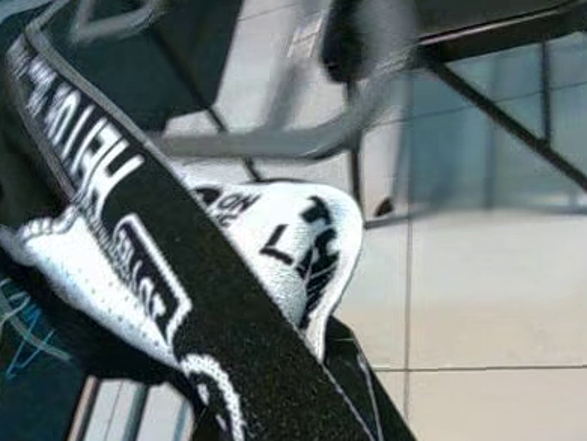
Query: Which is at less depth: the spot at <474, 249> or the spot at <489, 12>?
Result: spot at <489, 12>
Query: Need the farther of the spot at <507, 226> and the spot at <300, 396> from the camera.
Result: spot at <507, 226>
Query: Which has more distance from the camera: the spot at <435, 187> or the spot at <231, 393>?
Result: spot at <435, 187>
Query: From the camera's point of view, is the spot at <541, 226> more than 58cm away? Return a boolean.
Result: True
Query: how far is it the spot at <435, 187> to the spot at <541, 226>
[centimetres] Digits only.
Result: 21.2
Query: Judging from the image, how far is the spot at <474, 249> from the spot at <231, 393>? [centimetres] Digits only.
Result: 105.6
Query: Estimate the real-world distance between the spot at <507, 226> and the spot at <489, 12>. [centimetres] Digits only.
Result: 40.1
